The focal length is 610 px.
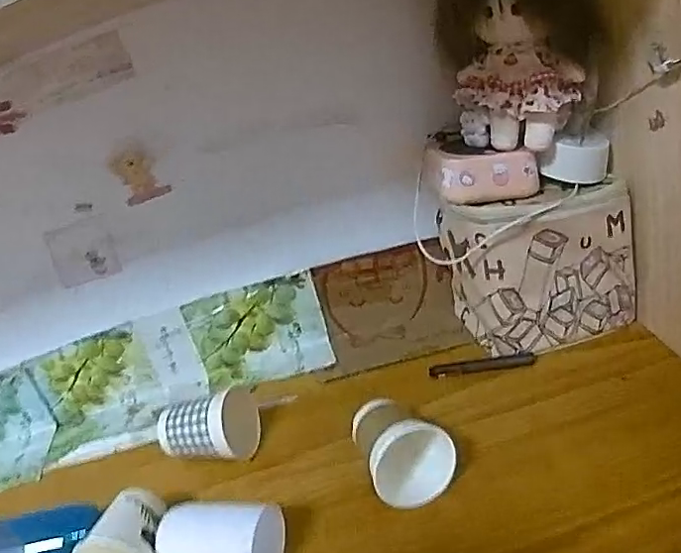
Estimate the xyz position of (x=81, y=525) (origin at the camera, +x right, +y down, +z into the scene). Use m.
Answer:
(-0.212, 0.202, 0.443)

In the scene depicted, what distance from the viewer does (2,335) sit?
0.642 meters

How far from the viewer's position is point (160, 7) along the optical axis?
0.564 meters

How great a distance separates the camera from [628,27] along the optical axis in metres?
0.499

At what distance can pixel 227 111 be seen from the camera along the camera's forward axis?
0.617 m

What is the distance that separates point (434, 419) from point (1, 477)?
0.499 meters

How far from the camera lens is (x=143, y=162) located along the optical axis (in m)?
0.616

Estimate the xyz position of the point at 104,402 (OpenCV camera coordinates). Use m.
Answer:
(-0.287, 0.149, 0.697)

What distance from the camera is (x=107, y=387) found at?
69.2cm

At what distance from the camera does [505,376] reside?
0.602 m

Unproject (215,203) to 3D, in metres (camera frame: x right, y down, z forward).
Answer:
(-0.130, -0.080, 0.647)

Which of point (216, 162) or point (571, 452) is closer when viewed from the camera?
point (571, 452)

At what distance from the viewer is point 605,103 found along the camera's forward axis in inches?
22.88

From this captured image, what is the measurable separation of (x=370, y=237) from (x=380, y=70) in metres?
0.188

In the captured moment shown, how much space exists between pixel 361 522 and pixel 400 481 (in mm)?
46

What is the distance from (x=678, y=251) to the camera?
536 mm

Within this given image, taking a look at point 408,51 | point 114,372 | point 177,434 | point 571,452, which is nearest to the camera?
point 571,452

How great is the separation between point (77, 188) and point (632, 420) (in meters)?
0.590

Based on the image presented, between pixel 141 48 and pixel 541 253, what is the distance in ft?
1.439

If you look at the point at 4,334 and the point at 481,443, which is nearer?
the point at 481,443

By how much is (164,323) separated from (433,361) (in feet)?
0.998

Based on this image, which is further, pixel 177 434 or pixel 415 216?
pixel 415 216

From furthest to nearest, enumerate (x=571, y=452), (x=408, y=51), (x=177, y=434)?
(x=408, y=51), (x=177, y=434), (x=571, y=452)
